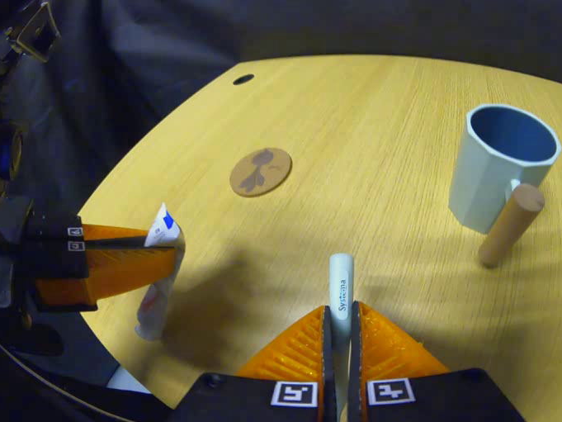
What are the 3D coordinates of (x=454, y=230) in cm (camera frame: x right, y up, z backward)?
(15.5, -2.3, -20.2)

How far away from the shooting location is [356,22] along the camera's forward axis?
415 mm

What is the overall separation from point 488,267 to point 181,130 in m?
0.57

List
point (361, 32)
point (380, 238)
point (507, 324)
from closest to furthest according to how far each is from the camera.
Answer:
point (507, 324) < point (380, 238) < point (361, 32)

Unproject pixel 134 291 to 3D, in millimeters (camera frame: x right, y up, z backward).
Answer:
(-197, -117, -294)

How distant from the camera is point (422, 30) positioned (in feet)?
1.16

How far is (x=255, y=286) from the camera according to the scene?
243 mm

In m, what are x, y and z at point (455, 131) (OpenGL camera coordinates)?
(0.221, 0.117, -0.272)

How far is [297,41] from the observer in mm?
522

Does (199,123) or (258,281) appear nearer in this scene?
(258,281)

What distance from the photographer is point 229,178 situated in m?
0.35

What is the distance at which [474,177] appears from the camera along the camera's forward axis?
0.15 m

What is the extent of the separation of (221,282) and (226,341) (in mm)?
69

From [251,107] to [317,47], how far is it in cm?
26.8

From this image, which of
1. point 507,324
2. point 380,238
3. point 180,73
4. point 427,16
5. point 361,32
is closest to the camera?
point 507,324

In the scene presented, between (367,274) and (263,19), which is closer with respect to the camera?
(367,274)

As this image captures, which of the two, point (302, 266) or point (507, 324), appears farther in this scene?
point (302, 266)

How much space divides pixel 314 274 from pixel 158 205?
272 millimetres

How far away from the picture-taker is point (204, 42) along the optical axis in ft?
1.72

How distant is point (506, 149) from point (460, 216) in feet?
0.29

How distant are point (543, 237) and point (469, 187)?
111mm

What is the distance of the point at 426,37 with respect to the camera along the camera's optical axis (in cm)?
36.7

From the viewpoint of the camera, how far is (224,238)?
29.2cm
